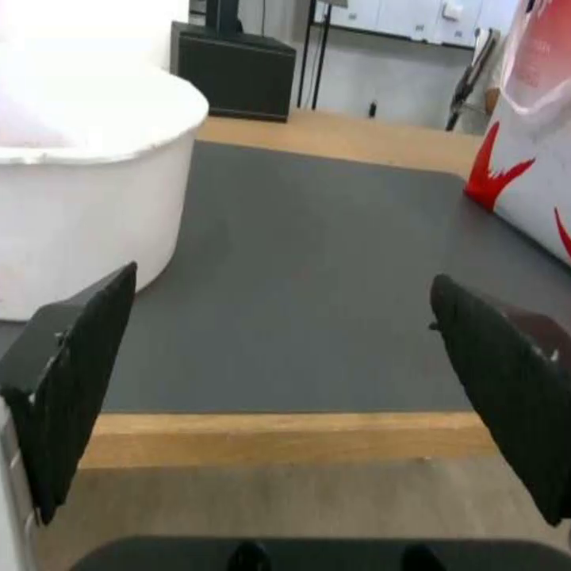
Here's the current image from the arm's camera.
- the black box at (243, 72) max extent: 210 mm.
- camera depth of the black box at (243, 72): 645 mm.
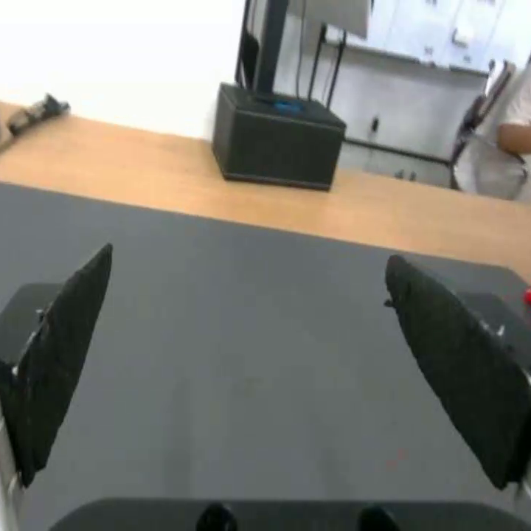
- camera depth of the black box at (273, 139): 585 mm.
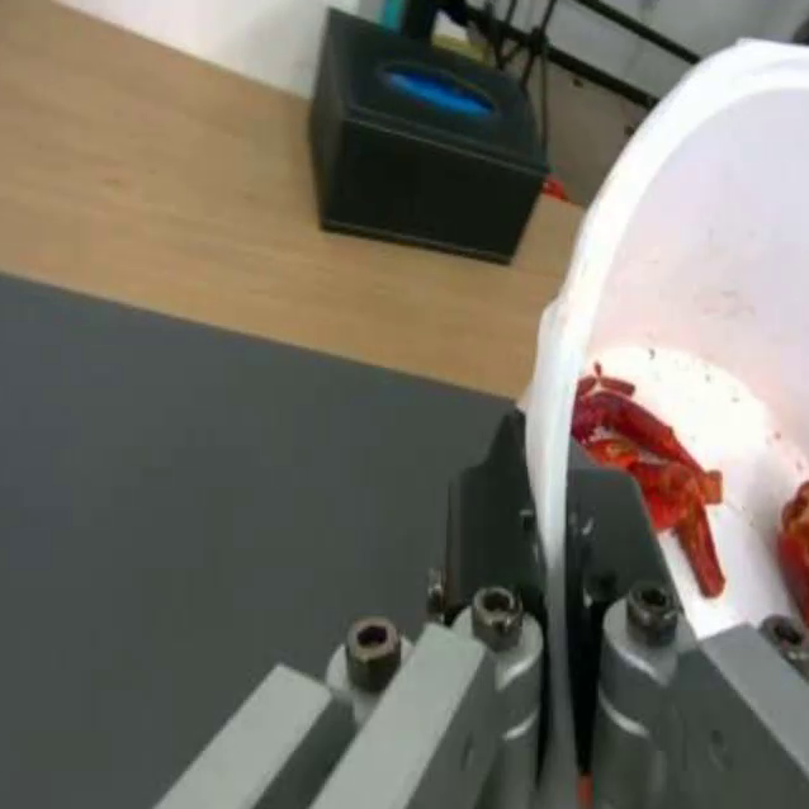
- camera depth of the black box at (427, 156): 536 mm.
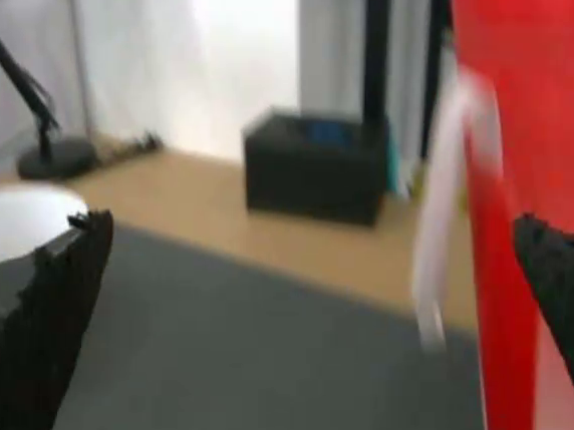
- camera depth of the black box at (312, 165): 708 mm.
